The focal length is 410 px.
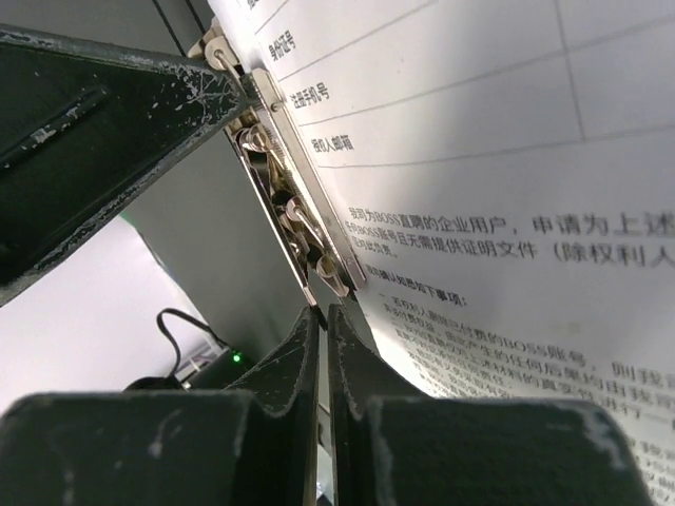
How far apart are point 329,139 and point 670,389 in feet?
0.273

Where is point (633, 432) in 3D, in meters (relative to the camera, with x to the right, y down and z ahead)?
(0.059, 0.035, 0.081)

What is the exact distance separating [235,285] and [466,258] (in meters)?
0.206

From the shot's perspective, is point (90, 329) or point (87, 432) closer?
point (87, 432)

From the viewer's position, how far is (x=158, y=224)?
0.310 meters

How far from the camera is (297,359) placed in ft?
0.306

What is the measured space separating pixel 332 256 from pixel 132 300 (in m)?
0.630

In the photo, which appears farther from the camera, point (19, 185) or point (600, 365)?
point (19, 185)

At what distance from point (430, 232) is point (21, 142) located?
0.321 feet

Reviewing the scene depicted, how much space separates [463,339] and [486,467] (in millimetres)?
81

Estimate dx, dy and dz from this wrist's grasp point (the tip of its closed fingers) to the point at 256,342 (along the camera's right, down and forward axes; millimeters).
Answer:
(-62, 49, 187)

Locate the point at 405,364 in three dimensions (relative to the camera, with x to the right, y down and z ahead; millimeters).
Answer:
(24, 38, 145)

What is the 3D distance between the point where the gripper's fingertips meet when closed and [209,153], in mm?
84

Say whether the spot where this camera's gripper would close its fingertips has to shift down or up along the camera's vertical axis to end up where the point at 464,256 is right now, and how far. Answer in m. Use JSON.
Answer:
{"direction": "up", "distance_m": 0.020}

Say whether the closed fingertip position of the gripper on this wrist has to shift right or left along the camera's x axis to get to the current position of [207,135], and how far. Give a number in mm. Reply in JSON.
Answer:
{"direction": "left", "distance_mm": 33}

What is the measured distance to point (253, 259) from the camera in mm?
213

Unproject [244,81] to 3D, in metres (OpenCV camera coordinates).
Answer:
(-0.025, -0.047, 0.111)

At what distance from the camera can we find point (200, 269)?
0.307 m

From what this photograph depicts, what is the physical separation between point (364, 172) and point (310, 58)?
0.089 ft

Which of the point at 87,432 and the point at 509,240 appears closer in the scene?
the point at 87,432

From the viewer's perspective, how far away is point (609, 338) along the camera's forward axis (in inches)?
2.85

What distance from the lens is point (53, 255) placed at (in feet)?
0.333

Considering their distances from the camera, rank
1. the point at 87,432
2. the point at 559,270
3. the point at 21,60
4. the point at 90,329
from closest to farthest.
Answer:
the point at 87,432, the point at 559,270, the point at 21,60, the point at 90,329

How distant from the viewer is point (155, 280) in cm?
67.9

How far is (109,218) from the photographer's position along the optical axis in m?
0.108

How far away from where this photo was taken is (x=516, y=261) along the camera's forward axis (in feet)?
0.257

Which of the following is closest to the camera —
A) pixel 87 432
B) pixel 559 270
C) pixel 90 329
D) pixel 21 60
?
pixel 87 432
